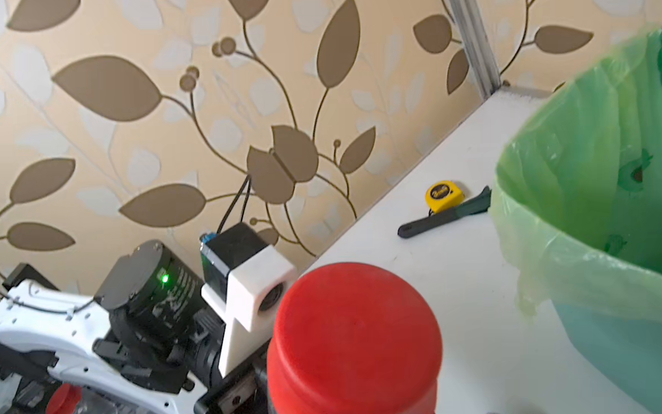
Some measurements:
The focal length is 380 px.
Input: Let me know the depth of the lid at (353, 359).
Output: Approximately 13.2 centimeters
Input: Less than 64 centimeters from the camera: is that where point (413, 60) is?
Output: No
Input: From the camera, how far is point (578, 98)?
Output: Approximately 36.5 centimeters
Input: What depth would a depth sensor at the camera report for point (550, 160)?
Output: Approximately 36.9 centimeters
